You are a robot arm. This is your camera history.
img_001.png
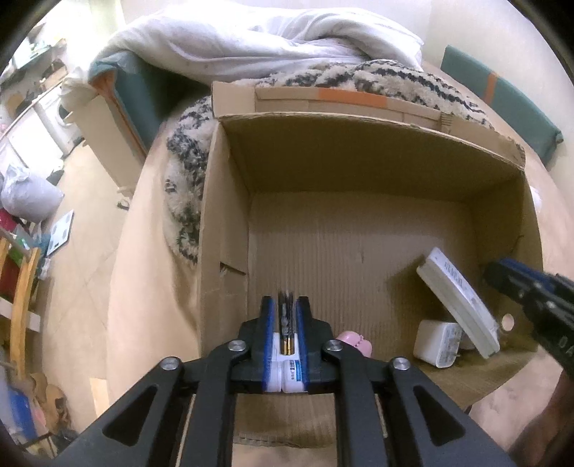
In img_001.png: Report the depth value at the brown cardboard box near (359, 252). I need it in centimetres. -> Approx. 20.0 cm.
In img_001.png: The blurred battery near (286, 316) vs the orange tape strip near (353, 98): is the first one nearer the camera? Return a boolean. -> True
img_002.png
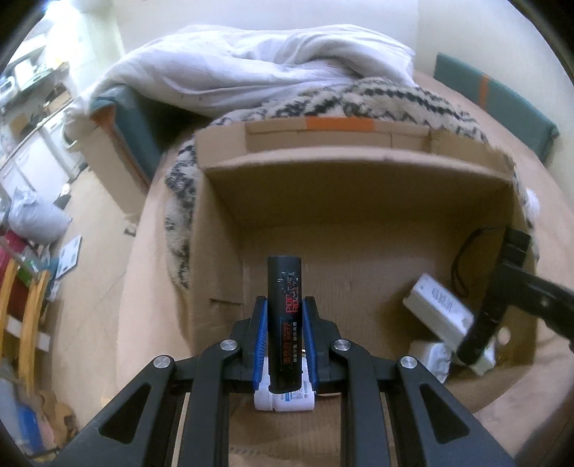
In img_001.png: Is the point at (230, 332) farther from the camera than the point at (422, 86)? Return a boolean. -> False
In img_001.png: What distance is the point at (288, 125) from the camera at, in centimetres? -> Approx. 12.0 cm.
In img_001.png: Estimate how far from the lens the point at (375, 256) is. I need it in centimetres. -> Approx. 19.9 cm.
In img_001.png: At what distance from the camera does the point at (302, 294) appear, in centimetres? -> Approx. 19.3 cm.
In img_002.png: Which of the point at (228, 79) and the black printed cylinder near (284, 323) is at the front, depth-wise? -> The black printed cylinder near (284, 323).
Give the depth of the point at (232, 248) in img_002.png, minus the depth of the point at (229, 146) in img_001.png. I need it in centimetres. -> 6.0 cm.
